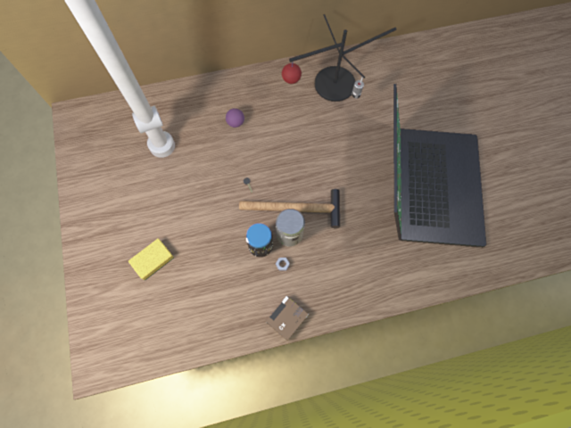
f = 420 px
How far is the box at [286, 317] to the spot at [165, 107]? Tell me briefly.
Around 74.2 cm, point to point.
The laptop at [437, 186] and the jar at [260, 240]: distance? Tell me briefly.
They're about 54.6 cm apart.
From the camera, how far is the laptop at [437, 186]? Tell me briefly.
120.0 cm.
